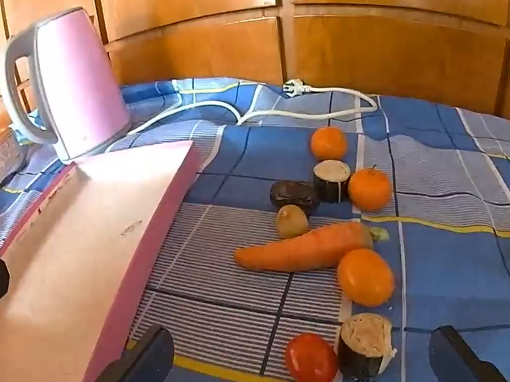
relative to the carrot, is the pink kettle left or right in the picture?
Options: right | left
left
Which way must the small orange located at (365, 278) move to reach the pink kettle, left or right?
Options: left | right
left
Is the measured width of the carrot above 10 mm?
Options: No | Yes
Yes
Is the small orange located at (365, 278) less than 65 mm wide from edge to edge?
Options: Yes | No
Yes
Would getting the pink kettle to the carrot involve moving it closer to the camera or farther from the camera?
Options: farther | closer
closer
